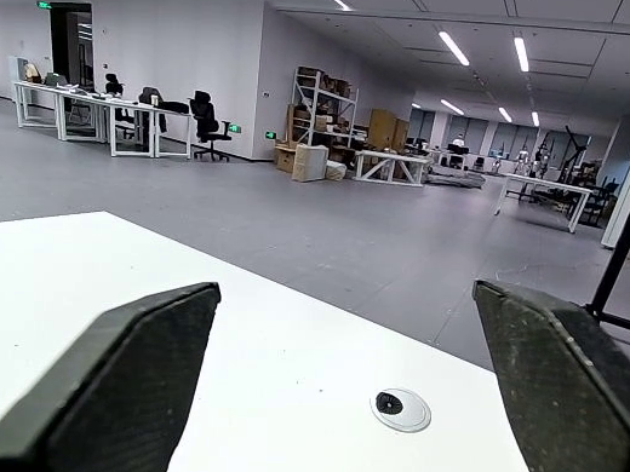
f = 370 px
> Depth check: is the spot at x=132, y=366 in front of the spot at x=97, y=272 from the camera's point of view? True or false?
True.
> Which is farther away in this picture, the spot at x=280, y=370 or the spot at x=590, y=402?
spot at x=280, y=370
> Who's closer to the camera, the spot at x=313, y=375 or the spot at x=118, y=274?
spot at x=313, y=375
> Tell me how far into the scene the spot at x=511, y=332 sits, measured from the camera. (in inches)
2.9
> What's the distance between the spot at x=590, y=402 and the spot at x=118, y=274 in inches?
22.6
> Between the spot at x=280, y=370 and the spot at x=97, y=272, how far is it in inches?
12.5
